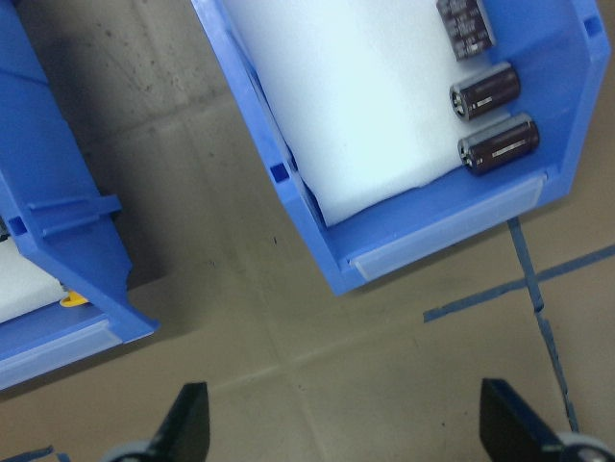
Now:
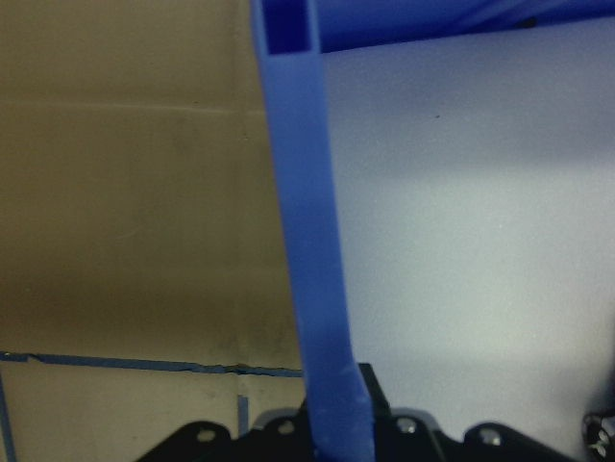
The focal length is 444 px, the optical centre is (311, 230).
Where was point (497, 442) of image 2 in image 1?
on the gripper
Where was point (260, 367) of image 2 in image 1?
out of view
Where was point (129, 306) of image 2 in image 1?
out of view
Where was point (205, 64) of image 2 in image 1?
[250, 351]
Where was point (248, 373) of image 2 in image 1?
out of view
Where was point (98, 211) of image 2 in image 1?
out of view
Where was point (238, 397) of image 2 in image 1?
out of view
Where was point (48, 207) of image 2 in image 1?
out of view
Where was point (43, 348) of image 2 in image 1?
out of view
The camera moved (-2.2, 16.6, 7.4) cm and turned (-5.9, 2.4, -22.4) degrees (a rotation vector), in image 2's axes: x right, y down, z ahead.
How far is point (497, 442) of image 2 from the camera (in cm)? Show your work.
Same point in image 1: it moves with the camera, so can't triangulate
Estimated depth ≈ 10.4 cm
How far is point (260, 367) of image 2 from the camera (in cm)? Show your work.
Same point in image 1: out of view, so can't triangulate
Estimated depth ≈ 41.4 cm
